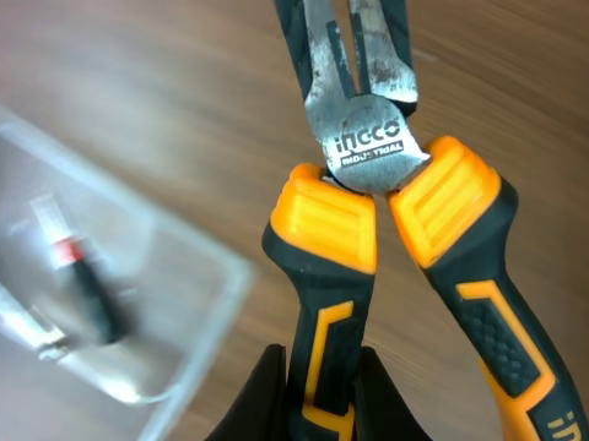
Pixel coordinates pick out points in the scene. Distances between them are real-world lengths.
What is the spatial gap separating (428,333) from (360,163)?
29.0 cm

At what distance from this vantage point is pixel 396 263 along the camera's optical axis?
1.084 ft

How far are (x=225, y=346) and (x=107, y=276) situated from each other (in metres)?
0.120

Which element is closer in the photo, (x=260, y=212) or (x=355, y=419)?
(x=355, y=419)

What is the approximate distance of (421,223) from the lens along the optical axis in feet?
0.235

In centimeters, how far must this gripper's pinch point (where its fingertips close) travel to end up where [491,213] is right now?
5.3

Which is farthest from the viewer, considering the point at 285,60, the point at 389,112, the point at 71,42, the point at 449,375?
the point at 71,42

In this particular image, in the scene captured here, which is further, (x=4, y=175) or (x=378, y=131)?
(x=4, y=175)

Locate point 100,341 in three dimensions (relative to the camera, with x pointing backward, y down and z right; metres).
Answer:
(-0.354, 0.104, -0.167)

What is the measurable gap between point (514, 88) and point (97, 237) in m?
0.384

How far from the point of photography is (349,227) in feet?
0.241

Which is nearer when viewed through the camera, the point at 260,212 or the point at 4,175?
the point at 260,212

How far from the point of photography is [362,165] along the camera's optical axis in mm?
74

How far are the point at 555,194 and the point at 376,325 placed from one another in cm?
18.7

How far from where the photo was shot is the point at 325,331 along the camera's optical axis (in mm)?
77

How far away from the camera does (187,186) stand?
353 millimetres

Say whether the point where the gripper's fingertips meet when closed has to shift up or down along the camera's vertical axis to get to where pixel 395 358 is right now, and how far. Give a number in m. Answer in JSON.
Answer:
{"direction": "down", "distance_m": 0.080}

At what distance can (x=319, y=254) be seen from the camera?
74mm

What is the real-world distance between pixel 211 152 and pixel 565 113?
306mm

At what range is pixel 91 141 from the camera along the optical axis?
365mm

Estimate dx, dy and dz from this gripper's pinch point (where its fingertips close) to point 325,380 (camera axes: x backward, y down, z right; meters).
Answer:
(0.017, -0.003, 0.000)

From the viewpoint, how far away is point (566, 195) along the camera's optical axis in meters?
0.318

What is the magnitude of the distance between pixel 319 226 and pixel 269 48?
31.9cm

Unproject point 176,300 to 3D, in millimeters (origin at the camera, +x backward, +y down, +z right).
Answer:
(-349, 69, -101)

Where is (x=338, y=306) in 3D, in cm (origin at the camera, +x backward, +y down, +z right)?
(-7.6, 1.7, 0.8)

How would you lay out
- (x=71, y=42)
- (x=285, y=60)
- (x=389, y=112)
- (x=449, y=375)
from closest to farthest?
(x=389, y=112)
(x=449, y=375)
(x=285, y=60)
(x=71, y=42)

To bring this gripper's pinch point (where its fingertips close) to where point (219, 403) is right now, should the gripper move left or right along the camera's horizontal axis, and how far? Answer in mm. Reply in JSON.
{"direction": "left", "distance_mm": 70}
